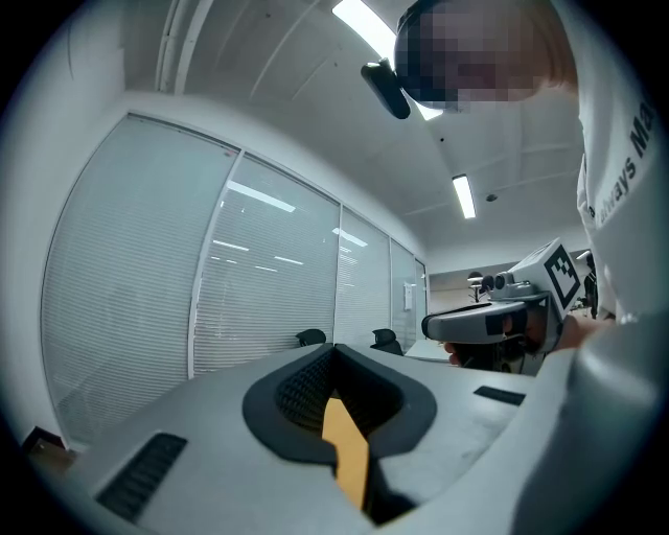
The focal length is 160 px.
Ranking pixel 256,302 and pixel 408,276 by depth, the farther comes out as pixel 408,276.
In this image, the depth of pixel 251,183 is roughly 1.03 m.
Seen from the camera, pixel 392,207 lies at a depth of 2.69 m.
